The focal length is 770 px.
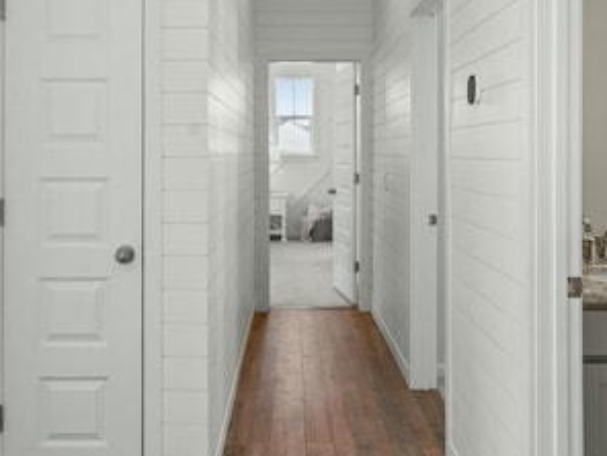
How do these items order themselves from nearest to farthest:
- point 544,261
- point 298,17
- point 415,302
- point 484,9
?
point 544,261 → point 484,9 → point 415,302 → point 298,17

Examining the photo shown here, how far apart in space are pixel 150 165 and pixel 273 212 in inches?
326

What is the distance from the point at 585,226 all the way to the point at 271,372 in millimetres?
2157

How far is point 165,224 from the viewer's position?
2763mm

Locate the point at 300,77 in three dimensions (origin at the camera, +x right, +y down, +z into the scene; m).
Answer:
(-0.05, -2.19, 11.01)

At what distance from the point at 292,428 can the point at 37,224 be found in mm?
1640

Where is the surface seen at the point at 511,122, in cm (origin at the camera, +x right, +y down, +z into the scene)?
(63, -32, 235)

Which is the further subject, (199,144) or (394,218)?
(394,218)

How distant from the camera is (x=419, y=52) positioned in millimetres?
4285

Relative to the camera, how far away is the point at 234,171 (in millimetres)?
3968

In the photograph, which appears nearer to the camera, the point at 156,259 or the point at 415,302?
the point at 156,259

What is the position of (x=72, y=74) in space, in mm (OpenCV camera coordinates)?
(-833, -551, 2684)

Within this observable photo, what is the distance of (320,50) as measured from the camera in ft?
20.0

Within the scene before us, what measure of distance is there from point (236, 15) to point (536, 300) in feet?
8.23

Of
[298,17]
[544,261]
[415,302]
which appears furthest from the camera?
[298,17]

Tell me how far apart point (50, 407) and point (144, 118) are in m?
1.10

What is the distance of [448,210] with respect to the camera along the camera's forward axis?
3.30m

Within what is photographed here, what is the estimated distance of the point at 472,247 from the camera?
9.51ft

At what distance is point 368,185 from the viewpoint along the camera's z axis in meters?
6.21

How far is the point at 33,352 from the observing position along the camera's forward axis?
2770 millimetres

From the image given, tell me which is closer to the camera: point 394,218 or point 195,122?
point 195,122

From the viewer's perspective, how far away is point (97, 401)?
2799mm

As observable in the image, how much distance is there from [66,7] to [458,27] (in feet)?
4.93
